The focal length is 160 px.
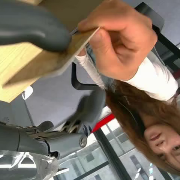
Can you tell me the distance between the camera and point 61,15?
30.7cm

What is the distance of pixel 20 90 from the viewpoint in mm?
658

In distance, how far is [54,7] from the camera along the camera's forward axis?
0.35m

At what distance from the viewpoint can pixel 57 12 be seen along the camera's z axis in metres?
0.33

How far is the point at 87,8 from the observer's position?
0.880 ft
